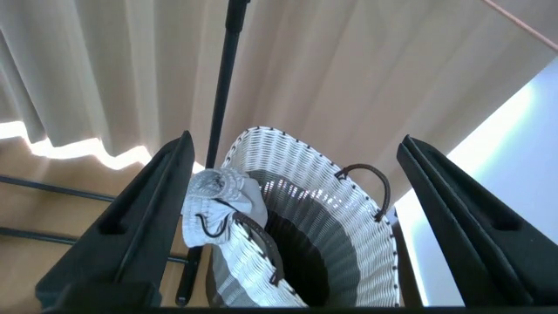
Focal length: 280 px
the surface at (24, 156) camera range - 89.0 cm.
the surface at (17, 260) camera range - 72.3 cm.
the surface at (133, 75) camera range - 80.0 cm.
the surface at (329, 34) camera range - 74.8 cm.
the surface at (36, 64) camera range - 74.8 cm.
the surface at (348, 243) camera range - 70.1 cm.
